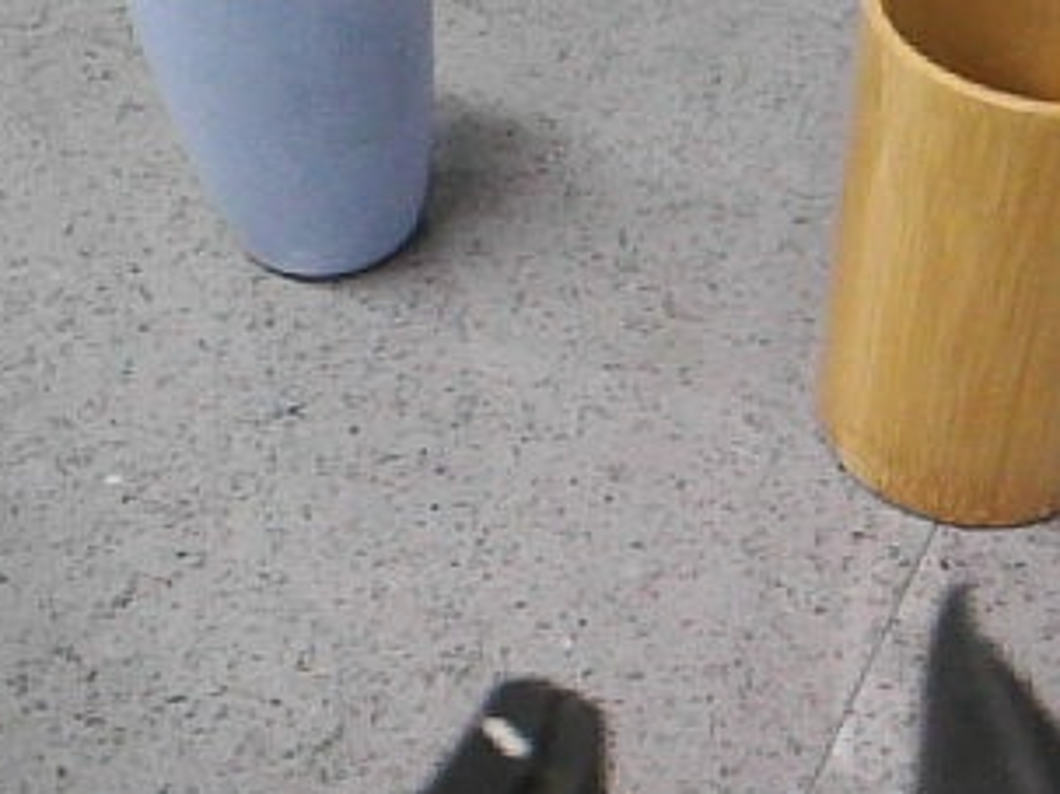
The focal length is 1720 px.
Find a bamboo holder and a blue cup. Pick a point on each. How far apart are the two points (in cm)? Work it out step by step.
Bamboo holder: at (1054, 47), depth ≈ 41.1 cm
Blue cup: at (299, 82), depth ≈ 42.3 cm
Offset in the image plane ≈ 18.3 cm
Depth offset = 42.3 − 41.1 = 1.2 cm
Total distance = √(offset in the image plane² + depth offset²) = √(18.3² + 1.2²) = 18.3 cm
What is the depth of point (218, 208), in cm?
47.7
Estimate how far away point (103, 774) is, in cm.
37.5
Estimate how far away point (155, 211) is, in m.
0.506
